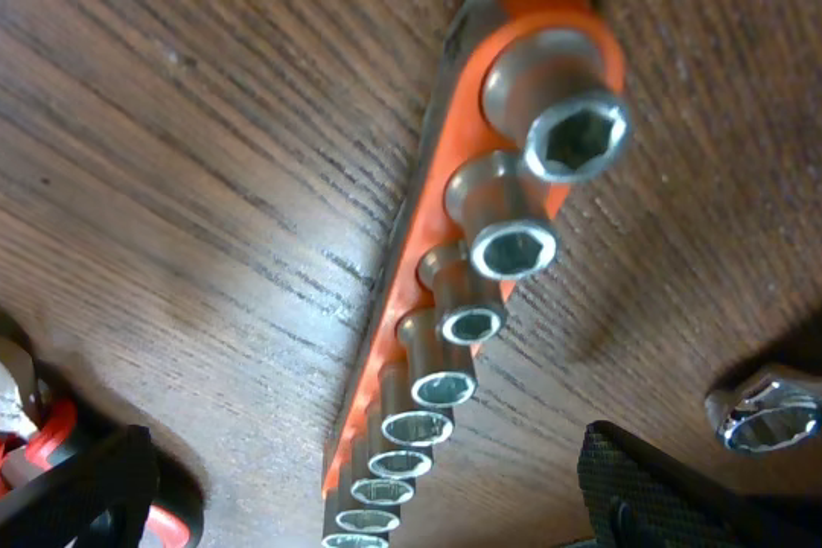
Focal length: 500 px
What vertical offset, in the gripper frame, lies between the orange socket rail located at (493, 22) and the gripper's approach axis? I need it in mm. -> up: 73 millimetres
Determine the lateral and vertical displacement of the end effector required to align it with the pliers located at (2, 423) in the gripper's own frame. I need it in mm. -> left: 75 millimetres / up: 0 millimetres
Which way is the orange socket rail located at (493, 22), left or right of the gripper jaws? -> right
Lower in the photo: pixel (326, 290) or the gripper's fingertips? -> the gripper's fingertips
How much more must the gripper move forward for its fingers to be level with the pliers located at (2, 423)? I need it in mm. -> 6 millimetres
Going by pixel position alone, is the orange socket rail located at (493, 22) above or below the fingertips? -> above
